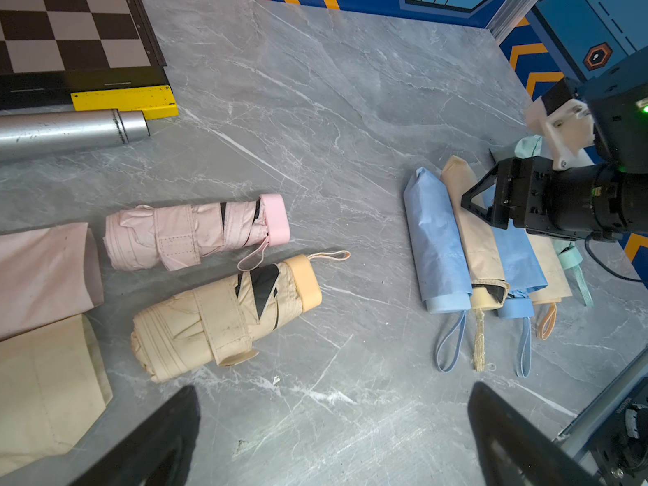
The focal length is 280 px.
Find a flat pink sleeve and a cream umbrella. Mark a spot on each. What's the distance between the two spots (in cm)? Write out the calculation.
Flat pink sleeve: at (18, 274), depth ≈ 21.1 cm
Cream umbrella: at (214, 319), depth ≈ 22.7 cm
Gap in the image plane ≈ 14.7 cm
Depth gap = 22.7 - 21.1 = 1.6 cm
Total distance = √(gap in the image plane² + depth gap²) = √(14.7² + 1.6²) = 14.8 cm
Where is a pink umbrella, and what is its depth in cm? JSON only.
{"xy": [189, 235], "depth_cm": 24.8}
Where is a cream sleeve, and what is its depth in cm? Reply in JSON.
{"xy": [22, 394], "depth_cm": 18.8}
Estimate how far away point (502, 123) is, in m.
0.557
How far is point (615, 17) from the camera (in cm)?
54.0
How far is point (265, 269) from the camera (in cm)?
26.6
